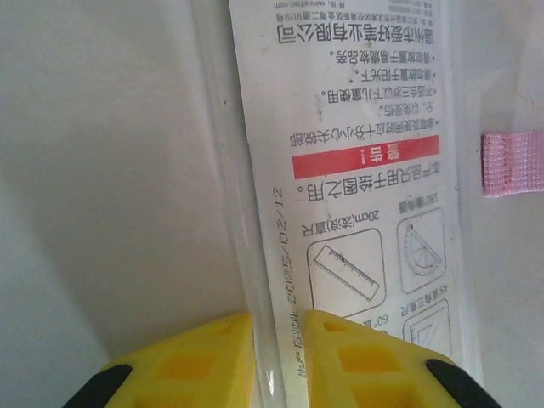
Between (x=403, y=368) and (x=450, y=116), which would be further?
(x=450, y=116)

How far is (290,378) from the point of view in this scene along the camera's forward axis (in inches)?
3.67

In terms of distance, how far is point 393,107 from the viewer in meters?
0.093

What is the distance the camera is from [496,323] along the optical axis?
13.8 centimetres

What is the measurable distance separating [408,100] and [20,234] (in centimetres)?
10.1

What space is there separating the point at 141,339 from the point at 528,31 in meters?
0.170

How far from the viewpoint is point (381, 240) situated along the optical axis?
0.095 m

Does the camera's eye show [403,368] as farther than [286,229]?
No

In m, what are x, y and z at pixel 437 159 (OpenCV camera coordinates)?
(0.052, -0.013, 0.104)

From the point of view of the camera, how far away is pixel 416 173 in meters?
0.099

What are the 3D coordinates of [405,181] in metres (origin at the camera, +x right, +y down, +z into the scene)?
(0.039, -0.006, 0.097)

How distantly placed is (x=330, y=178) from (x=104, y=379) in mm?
65

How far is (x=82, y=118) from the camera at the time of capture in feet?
0.222

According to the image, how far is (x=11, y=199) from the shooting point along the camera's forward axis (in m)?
0.064

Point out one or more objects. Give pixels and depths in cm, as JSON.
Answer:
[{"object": "packet", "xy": [365, 170], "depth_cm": 9.0}]

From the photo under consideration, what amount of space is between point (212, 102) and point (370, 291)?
2.59 inches

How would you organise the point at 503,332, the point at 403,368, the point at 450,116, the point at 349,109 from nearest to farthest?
the point at 403,368 < the point at 349,109 < the point at 450,116 < the point at 503,332

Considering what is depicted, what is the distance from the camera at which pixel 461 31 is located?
11.3cm
